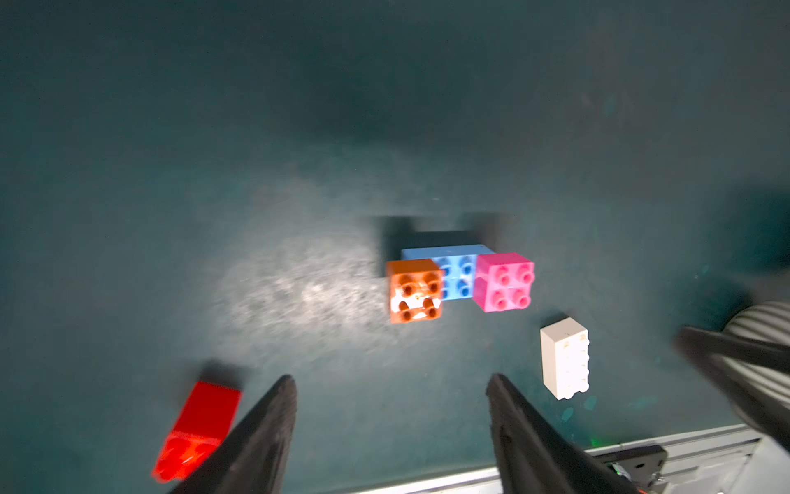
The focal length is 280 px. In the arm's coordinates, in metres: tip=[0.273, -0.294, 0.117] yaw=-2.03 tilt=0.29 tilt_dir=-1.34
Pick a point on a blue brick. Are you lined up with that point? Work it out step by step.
Blue brick: pixel (456, 259)
Spot straight below the gripper: (358, 273)
Error right in the image ≈ 0.064 m
Error up in the image ≈ 0.012 m
Image right, in the arm's axes = (cos(yaw), sin(yaw)) = (cos(-2.03), sin(-2.03)) = (-0.443, -0.896)
Image up, in the arm's axes = (-sin(yaw), cos(yaw)) = (0.896, -0.443)
Move = error right × image right + error up × image up = 0.064 × (-0.443, -0.896) + 0.012 × (0.896, -0.443) = (-0.018, -0.063) m
Goal = tip + move = (0.273, -0.294) + (-0.018, -0.063) = (0.255, -0.357) m
Distance to move = √((-0.018)² + (-0.063)²) = 0.066 m
Lined up (within 0.02 m)? 0.066 ≥ 0.02, so no
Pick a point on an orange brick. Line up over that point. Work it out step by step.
Orange brick: pixel (415, 276)
Spot straight below the gripper: (358, 273)
Error right in the image ≈ 0.031 m
Error up in the image ≈ 0.010 m
Image right, in the arm's axes = (cos(yaw), sin(yaw)) = (cos(-2.03), sin(-2.03)) = (-0.443, -0.896)
Image up, in the arm's axes = (-sin(yaw), cos(yaw)) = (0.896, -0.443)
Move = error right × image right + error up × image up = 0.031 × (-0.443, -0.896) + 0.010 × (0.896, -0.443) = (-0.005, -0.032) m
Goal = tip + move = (0.273, -0.294) + (-0.005, -0.032) = (0.268, -0.326) m
Distance to move = √((-0.005)² + (-0.032)²) = 0.032 m
Lined up to begin with (within 0.02 m)? 0.032 ≥ 0.02, so no
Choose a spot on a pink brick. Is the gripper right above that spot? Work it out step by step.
Pink brick: pixel (506, 271)
Spot straight below the gripper: (358, 273)
Error right in the image ≈ 0.089 m
Error up in the image ≈ 0.008 m
Image right, in the arm's axes = (cos(yaw), sin(yaw)) = (cos(-2.03), sin(-2.03)) = (-0.443, -0.896)
Image up, in the arm's axes = (-sin(yaw), cos(yaw)) = (0.896, -0.443)
Move = error right × image right + error up × image up = 0.089 × (-0.443, -0.896) + 0.008 × (0.896, -0.443) = (-0.032, -0.083) m
Goal = tip + move = (0.273, -0.294) + (-0.032, -0.083) = (0.241, -0.377) m
Distance to move = √((-0.032)² + (-0.083)²) = 0.089 m
Lined up (within 0.02 m)? 0.089 ≥ 0.02, so no
